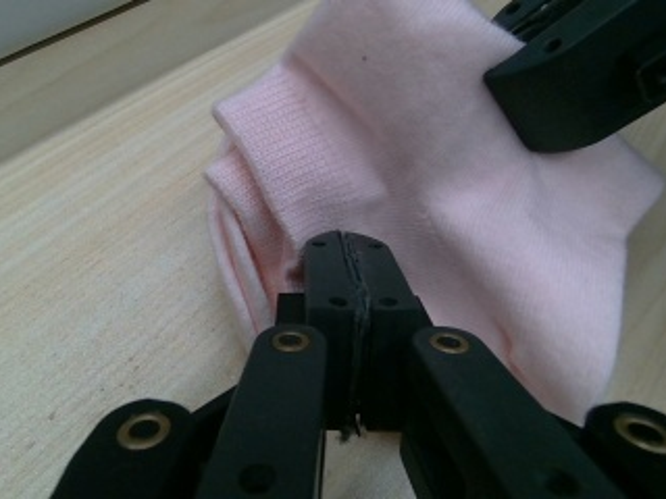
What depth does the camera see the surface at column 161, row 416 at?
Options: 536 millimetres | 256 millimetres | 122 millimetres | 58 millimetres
58 millimetres
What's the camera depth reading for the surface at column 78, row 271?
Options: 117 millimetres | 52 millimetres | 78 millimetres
117 millimetres
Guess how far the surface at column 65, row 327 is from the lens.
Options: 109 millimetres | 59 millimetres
109 millimetres
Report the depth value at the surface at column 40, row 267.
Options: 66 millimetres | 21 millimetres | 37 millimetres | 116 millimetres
116 millimetres
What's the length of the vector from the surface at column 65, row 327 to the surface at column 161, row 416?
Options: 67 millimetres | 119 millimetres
67 millimetres
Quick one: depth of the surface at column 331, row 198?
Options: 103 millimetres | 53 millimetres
103 millimetres
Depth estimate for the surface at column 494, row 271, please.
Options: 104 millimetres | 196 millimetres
104 millimetres
